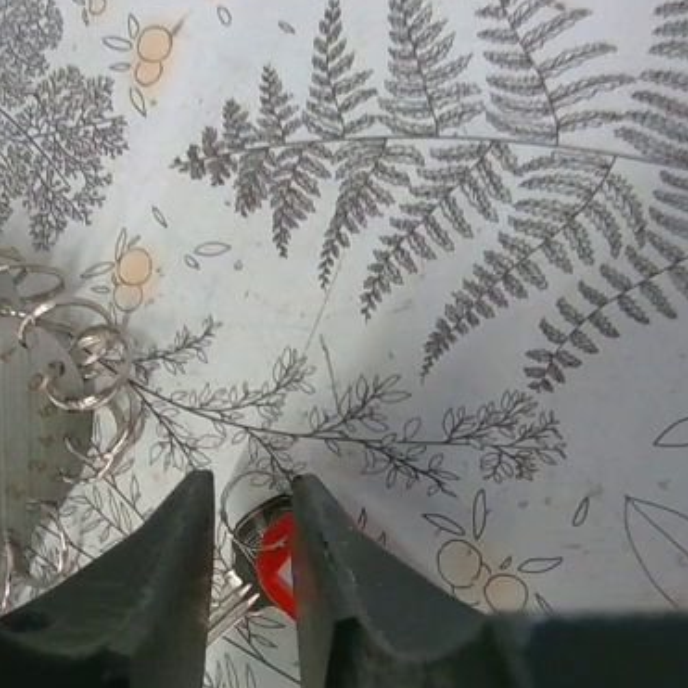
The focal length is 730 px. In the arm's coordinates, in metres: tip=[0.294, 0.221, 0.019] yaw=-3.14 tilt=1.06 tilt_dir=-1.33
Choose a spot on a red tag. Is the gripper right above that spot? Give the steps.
Red tag: pixel (275, 540)
Where the gripper would land: (279, 493)
Gap right in the picture ≈ 0.000 m
Gap up in the picture ≈ -0.011 m
Picture right, in the arm's axes = (cos(yaw), sin(yaw)) = (cos(-3.14), sin(-3.14)) = (-1.000, -0.002)
Picture up, in the arm's axes = (-sin(yaw), cos(yaw)) = (0.002, -1.000)
Move = gap right × picture right + gap up × picture up = 0.000 × (-1.000, -0.002) + (-0.011) × (0.002, -1.000) = (0.000, 0.011) m
Goal = tip + move = (0.294, 0.221) + (0.000, 0.011) = (0.294, 0.232) m
Distance to move = √(0.000² + 0.011²) = 0.011 m
Lined up (within 0.02 m)? 0.011 < 0.02, so yes
